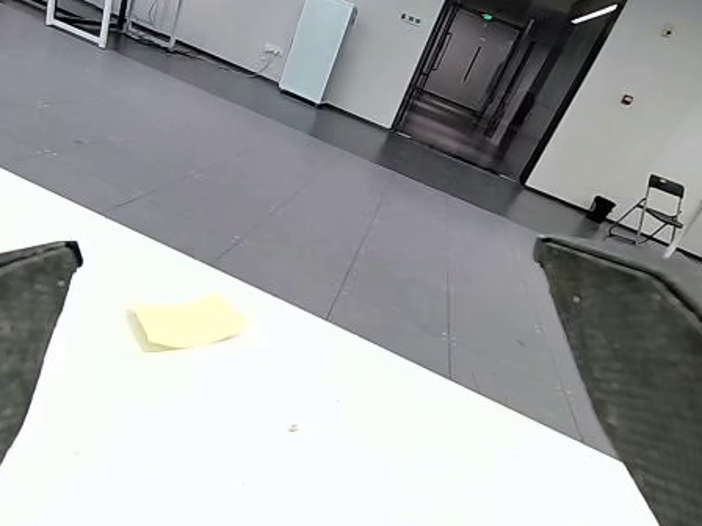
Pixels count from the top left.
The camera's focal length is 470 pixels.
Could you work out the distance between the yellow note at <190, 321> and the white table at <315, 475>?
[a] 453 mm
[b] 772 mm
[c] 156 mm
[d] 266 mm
c
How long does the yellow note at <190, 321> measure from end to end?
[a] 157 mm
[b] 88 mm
b
